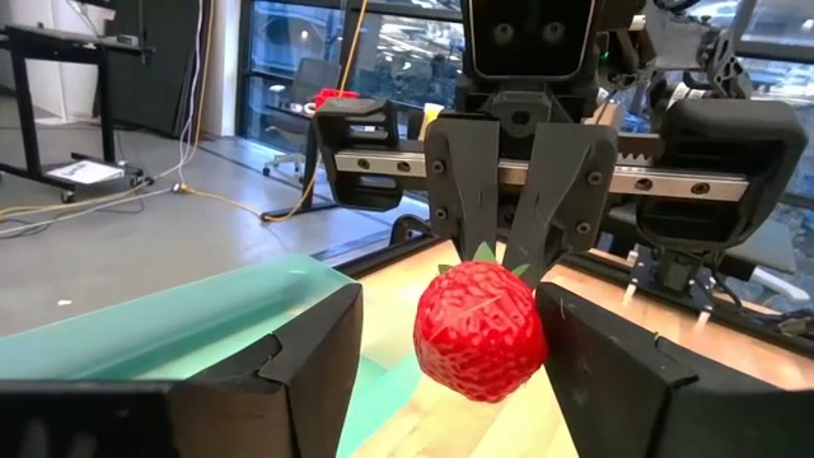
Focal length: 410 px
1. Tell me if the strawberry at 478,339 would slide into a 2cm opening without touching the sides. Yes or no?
no
